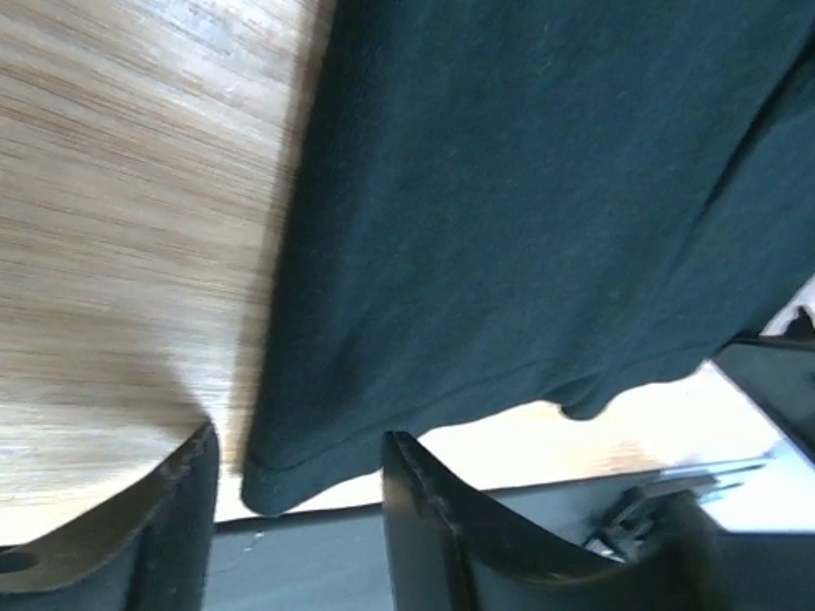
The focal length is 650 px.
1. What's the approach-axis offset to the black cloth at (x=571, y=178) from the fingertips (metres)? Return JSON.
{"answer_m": 0.042}
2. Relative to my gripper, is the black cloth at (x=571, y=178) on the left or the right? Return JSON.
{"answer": "right"}
